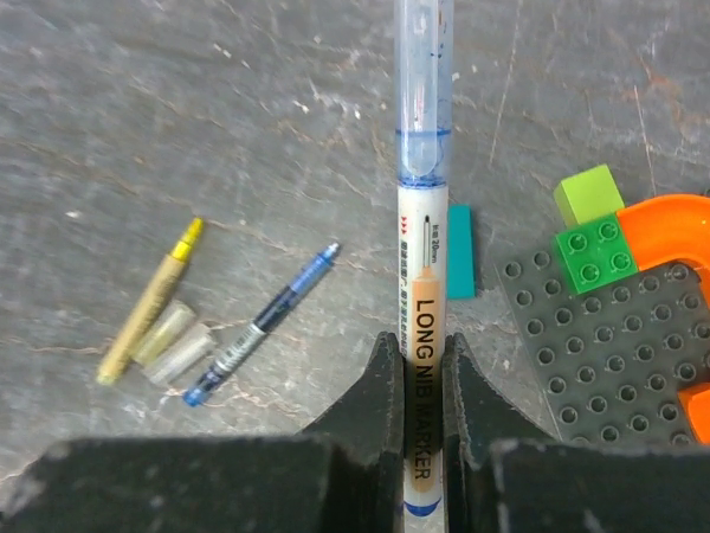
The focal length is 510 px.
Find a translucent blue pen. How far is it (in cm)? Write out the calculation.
Pixel: (283, 302)
Endpoints: (188, 404), (339, 246)
Size in the image = √((339 − 188)² + (404 − 246)²) = 219 px
Physical size ≈ 11.9 cm
Distance from the camera = focal length × physical size / size in the image = 510 × 11.9 / 219 = 27.7 cm
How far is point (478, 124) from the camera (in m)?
0.288
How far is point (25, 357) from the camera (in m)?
0.294
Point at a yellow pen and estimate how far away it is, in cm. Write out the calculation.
Pixel: (157, 290)
Endpoints: (101, 384), (202, 219)
Size in the image = √((202 − 101)² + (384 − 219)²) = 193 px
Physical size ≈ 10.7 cm
Distance from the camera = focal length × physical size / size in the image = 510 × 10.7 / 193 = 28.3 cm
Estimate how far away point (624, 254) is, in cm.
24.5
